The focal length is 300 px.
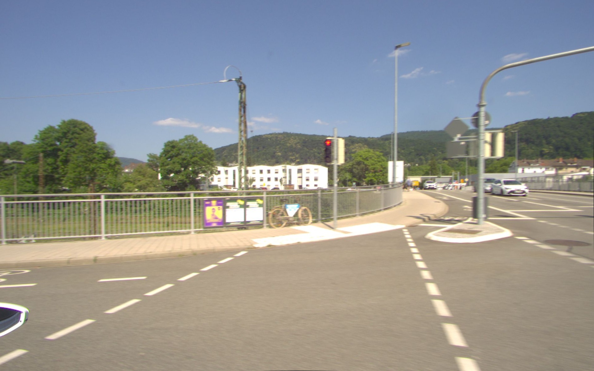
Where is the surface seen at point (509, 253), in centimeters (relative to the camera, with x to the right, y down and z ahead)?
(465, 132, 666)

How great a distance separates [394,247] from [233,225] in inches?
206

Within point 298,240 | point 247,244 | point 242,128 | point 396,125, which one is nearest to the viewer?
point 247,244

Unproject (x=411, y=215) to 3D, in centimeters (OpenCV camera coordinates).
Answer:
(525, 108, 1391)

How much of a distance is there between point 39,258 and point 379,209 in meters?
13.0

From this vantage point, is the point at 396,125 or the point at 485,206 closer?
the point at 485,206

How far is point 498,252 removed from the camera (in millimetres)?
6754

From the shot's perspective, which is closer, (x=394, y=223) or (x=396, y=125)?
(x=394, y=223)

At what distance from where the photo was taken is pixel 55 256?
676 centimetres

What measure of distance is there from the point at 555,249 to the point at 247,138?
16452 mm

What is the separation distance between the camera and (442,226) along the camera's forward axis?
1134cm

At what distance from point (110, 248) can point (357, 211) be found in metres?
9.60

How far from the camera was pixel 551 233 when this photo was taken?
9209 mm

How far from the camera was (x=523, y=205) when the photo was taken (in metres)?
18.6

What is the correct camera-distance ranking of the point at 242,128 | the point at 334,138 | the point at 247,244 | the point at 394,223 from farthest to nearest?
1. the point at 242,128
2. the point at 394,223
3. the point at 334,138
4. the point at 247,244

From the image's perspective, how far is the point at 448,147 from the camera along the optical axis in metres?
11.0

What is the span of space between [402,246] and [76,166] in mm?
92395

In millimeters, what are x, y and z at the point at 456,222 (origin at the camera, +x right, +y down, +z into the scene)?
(6493, 1223, 12397)

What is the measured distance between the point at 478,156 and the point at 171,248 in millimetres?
10285

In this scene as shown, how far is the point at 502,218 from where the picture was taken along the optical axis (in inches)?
523

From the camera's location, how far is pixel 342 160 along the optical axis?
10.6 meters

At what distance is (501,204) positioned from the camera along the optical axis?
1919 cm

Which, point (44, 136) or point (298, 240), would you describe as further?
point (44, 136)
